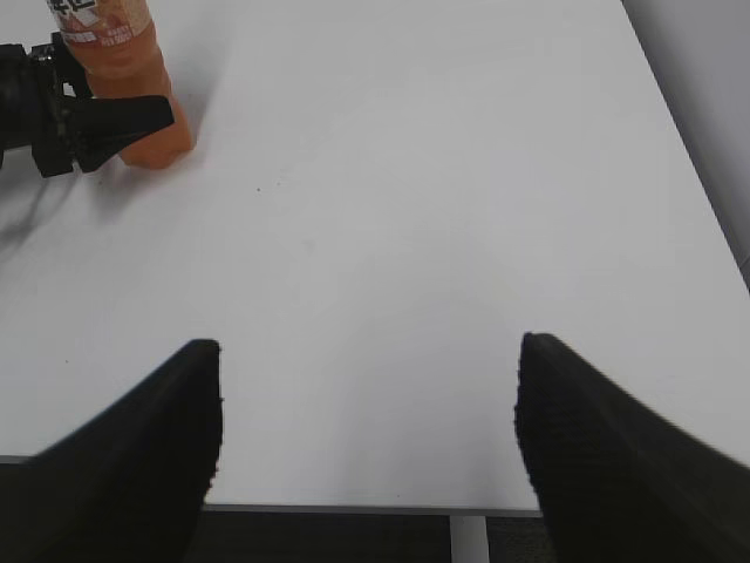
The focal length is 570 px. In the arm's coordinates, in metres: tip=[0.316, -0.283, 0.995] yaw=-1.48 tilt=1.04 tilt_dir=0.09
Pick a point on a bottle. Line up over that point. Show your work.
Bottle: at (123, 88)
Spot straight below the gripper: (363, 554)
Error right in the picture ≈ -0.169 m
Error up in the picture ≈ 0.290 m
Picture right, in the arm's axes = (cos(yaw), sin(yaw)) = (cos(-1.48), sin(-1.48)) = (0.091, -0.996)
Picture up, in the arm's axes = (-sin(yaw), cos(yaw)) = (0.996, 0.091)
Move = error right × picture right + error up × picture up = -0.169 × (0.091, -0.996) + 0.290 × (0.996, 0.091) = (0.273, 0.195) m
Goal = tip + move = (0.316, -0.283) + (0.273, 0.195) = (0.589, -0.088) m
Length of the move = √(0.273² + 0.195²) = 0.335 m
Lined up before the move (within 0.02 m)? 0.335 ≥ 0.02, so no
